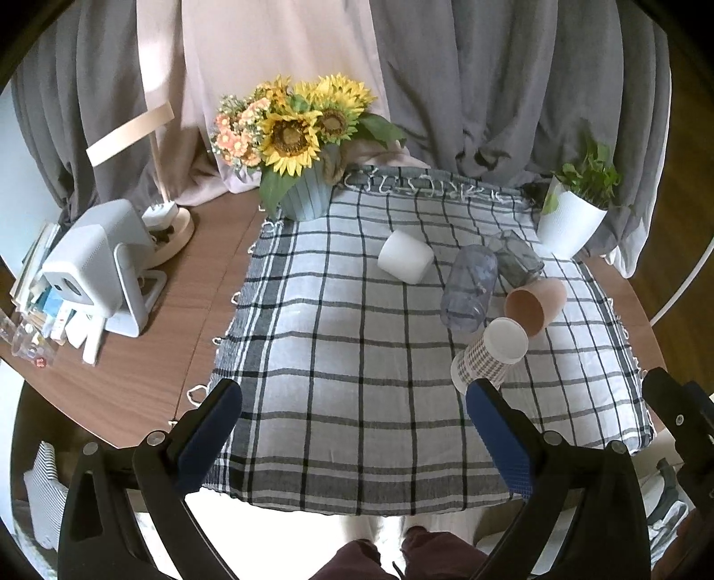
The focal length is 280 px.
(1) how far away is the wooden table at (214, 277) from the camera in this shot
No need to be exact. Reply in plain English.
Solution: Looks like 429 millimetres.
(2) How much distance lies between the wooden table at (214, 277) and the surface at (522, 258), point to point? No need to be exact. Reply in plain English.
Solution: 523 millimetres or so.
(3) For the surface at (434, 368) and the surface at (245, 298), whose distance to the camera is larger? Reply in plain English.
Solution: It would be the surface at (245, 298).
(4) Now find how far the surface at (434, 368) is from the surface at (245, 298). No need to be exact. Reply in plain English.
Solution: Around 289 millimetres, point to point.
